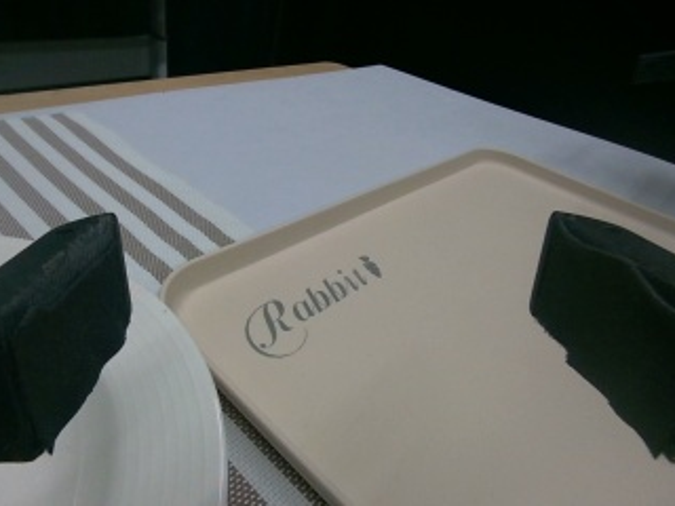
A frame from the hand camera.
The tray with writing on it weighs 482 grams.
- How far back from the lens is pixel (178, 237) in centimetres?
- 26.5 cm.
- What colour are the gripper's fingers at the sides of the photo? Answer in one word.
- Black
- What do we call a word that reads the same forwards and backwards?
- A word that reads the same in both directions is called a palindrome.
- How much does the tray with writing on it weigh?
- 482 grams
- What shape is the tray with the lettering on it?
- Rectangular with rounded corners
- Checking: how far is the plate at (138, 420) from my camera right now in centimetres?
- Estimated at 13.6 cm.
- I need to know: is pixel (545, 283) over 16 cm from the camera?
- no
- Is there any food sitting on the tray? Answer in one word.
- No
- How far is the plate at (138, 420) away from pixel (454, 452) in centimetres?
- roughly 11.9 cm
